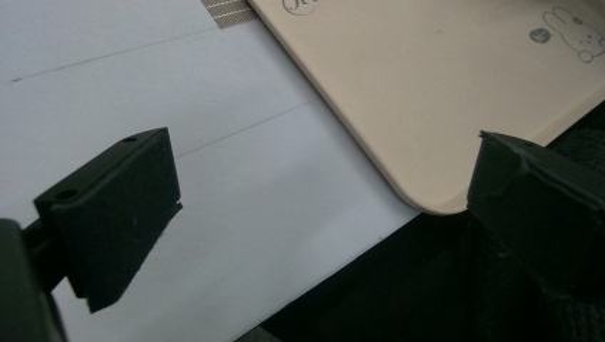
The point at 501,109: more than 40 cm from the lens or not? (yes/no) no
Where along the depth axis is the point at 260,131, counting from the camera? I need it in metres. Somewhere near 0.207 m.
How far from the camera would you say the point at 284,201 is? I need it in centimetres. Depth: 18.8 cm.
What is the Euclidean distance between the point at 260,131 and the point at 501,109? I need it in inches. Somewhere around 8.1 in.
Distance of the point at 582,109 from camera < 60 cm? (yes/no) yes
